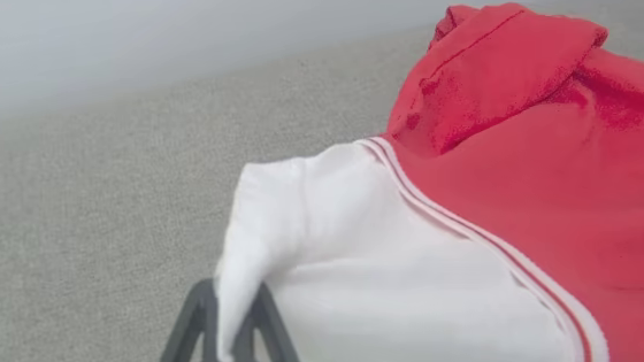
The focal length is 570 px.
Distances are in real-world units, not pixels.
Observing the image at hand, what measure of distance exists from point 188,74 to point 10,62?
0.577ft

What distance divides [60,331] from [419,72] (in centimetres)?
25.9

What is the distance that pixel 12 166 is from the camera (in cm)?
37.7

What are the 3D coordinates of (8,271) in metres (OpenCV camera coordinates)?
(-0.180, 0.051, 0.303)

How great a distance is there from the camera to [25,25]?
1.702 ft

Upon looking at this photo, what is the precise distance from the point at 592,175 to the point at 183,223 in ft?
0.756

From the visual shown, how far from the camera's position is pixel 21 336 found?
273 millimetres

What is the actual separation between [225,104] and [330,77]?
79 mm

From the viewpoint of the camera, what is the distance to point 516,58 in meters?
0.379

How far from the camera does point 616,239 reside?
0.904 ft

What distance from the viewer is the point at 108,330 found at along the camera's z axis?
10.80 inches

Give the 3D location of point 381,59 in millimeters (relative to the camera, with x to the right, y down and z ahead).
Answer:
(42, -90, 443)

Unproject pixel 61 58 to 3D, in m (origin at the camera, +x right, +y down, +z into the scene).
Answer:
(-0.257, -0.123, 0.549)

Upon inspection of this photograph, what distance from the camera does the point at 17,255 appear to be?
12.26 inches

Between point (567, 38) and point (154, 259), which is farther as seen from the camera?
point (567, 38)

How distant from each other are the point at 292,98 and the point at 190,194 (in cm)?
11.3

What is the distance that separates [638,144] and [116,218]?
30.9 cm

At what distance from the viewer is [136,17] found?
0.552 meters

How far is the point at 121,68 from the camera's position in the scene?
58.0 centimetres
